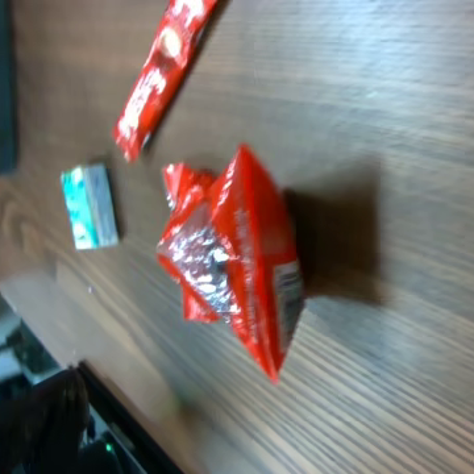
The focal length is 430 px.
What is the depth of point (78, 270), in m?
0.487
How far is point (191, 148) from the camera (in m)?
0.298
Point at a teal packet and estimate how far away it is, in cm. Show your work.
Pixel: (87, 192)
Edge pixels: (82, 166), (96, 247)
Apparent size = sqrt((96 - 82)^2 + (247 - 166)^2) = 82 px
Real size ≈ 7.3 cm
Depth = focal length * real size / apparent size = 430 * 7.3 / 82 = 38.3 cm
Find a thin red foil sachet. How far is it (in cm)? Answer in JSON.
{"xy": [227, 245], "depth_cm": 19.4}
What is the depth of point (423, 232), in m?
0.193
